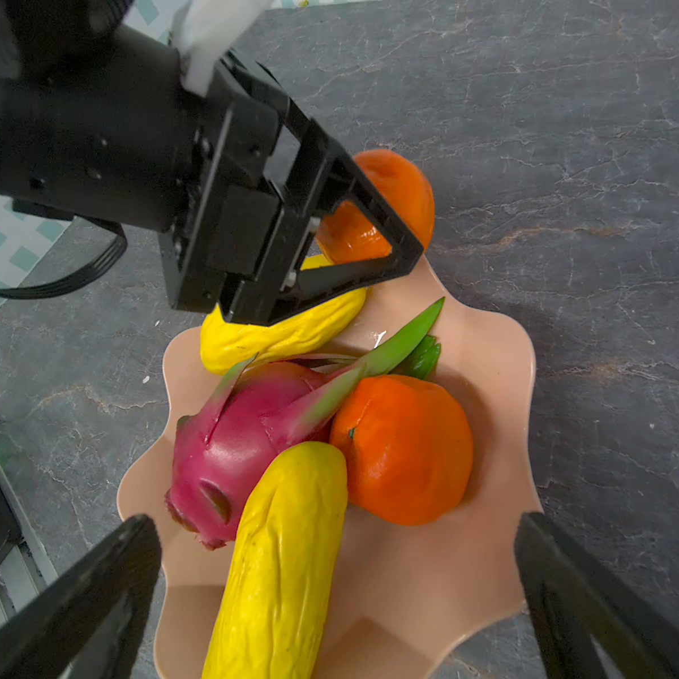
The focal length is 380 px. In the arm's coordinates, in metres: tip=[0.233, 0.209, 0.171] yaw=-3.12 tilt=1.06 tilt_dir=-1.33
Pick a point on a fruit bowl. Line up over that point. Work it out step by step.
Fruit bowl: pixel (427, 583)
Going straight down, the gripper lands at: (422, 557)
Gap right in the picture ~ 0.002 m
Gap up in the picture ~ -0.011 m
Picture right, in the arm's axes = (cos(yaw), sin(yaw)) = (cos(-3.12), sin(-3.12)) = (-1.000, -0.022)
Picture up, in the arm's axes = (-sin(yaw), cos(yaw)) = (0.022, -1.000)
Move = gap right * picture right + gap up * picture up = 0.002 * (-1.000, -0.022) + (-0.011) * (0.022, -1.000) = (-0.002, 0.011) m
New position = tip + move = (0.233, 0.209) + (-0.002, 0.011) = (0.231, 0.220) m
Length of the move = sqrt((-0.002)**2 + 0.011**2) = 0.011 m
Lined up to begin with (within 0.02 m)? 0.011 < 0.02, so yes
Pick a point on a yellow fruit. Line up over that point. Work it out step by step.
Yellow fruit: pixel (273, 614)
Going straight down, the gripper lands at: (422, 557)
Gap right in the picture ~ -0.048 m
Gap up in the picture ~ -0.019 m
Picture right, in the arm's axes = (cos(yaw), sin(yaw)) = (cos(-3.12), sin(-3.12)) = (-1.000, -0.022)
Picture up, in the arm's axes = (-sin(yaw), cos(yaw)) = (0.022, -1.000)
Move = gap right * picture right + gap up * picture up = -0.048 * (-1.000, -0.022) + (-0.019) * (0.022, -1.000) = (0.048, 0.020) m
New position = tip + move = (0.233, 0.209) + (0.048, 0.020) = (0.281, 0.229) m
Length of the move = sqrt(0.048**2 + 0.020**2) = 0.052 m
Lined up to begin with (within 0.02 m)? 0.052 >= 0.02, so no
